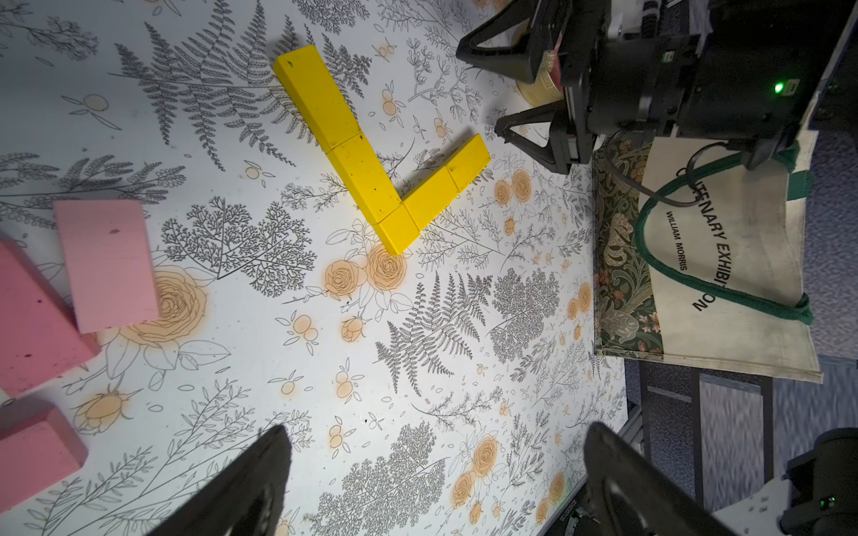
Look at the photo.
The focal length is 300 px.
How far off is the matte yellow rectangular bricks at (x=372, y=177) from the fingertips in each gripper direction (inches)?
=> 1.9 in to the left, then 1.6 in up, then 7.0 in forward
